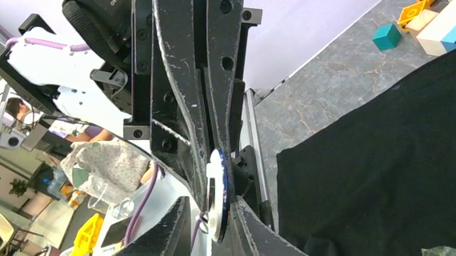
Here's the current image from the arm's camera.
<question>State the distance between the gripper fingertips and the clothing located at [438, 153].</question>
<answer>0.304 m</answer>
